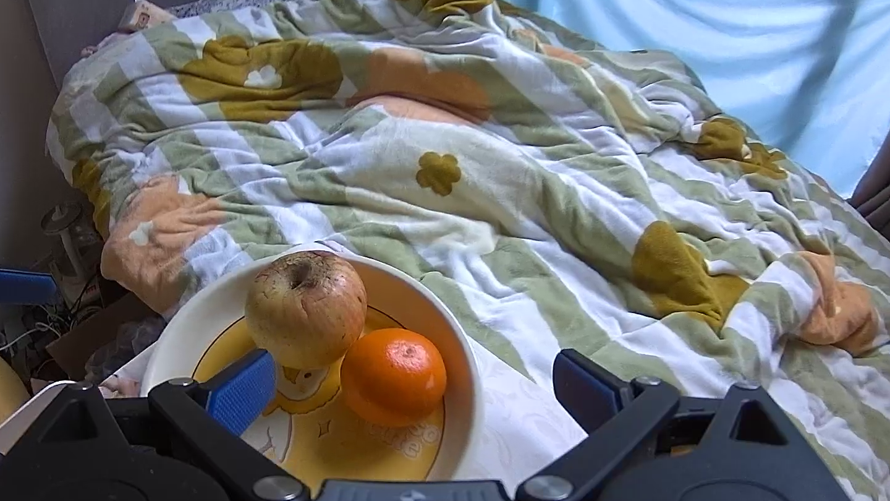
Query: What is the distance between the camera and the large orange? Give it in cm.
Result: Approximately 23.0 cm.
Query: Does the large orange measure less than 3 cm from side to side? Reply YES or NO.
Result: NO.
